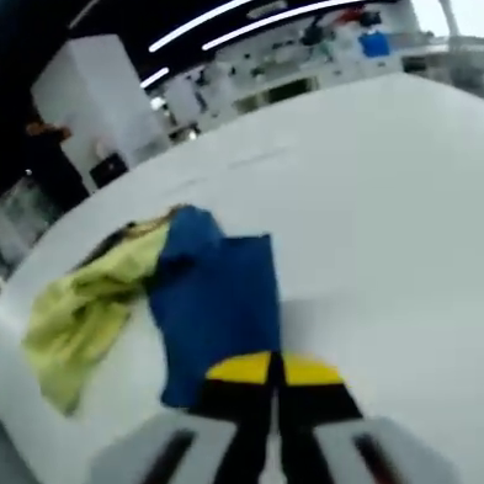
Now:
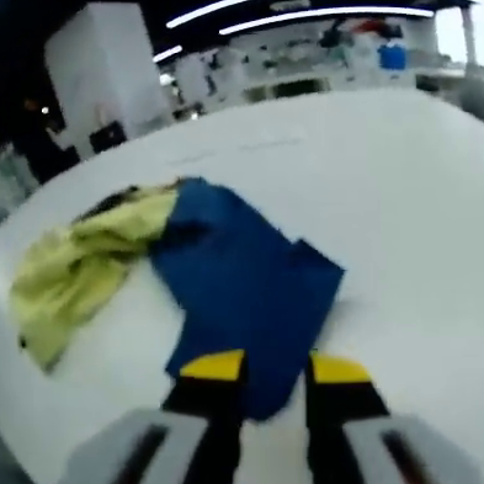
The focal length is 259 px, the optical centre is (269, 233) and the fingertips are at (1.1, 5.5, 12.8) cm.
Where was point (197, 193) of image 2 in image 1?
[185, 225]
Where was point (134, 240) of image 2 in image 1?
[130, 282]
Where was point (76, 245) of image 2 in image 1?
[78, 293]
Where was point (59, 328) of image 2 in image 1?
[72, 373]
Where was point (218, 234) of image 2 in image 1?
[205, 264]
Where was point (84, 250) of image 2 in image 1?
[86, 297]
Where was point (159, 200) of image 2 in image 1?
[151, 237]
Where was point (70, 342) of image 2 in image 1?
[85, 385]
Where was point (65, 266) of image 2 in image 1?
[70, 315]
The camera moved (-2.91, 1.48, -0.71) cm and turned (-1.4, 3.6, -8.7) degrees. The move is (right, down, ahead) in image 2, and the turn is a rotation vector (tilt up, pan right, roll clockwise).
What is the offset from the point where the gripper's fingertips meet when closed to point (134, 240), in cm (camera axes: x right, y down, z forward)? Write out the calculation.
Match in image 1: (130, 282)
Lens distortion: too large to triangulate
Estimated depth ≈ 25.4 cm
Right of the camera ≈ -14.7 cm
Down from the camera ≈ 0.8 cm
Offset = (right, down, depth) - fingertips = (-14.7, 0.8, 25.4) - (1.1, 5.5, 12.8) = (-15.8, -4.7, 12.6) cm
If I closed now, would that point be between the fingertips? no
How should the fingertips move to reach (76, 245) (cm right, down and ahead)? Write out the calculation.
Match in image 1: (78, 293)
Lens distortion: too large to triangulate
Estimated depth ≈ 21.9 cm
Right of the camera ≈ -20.5 cm
Down from the camera ≈ 1.3 cm
Offset = (right, down, depth) - fingertips = (-20.5, 1.3, 21.9) - (1.1, 5.5, 12.8) = (-21.6, -4.2, 9.1) cm
If I closed now, would that point be between the fingertips? no
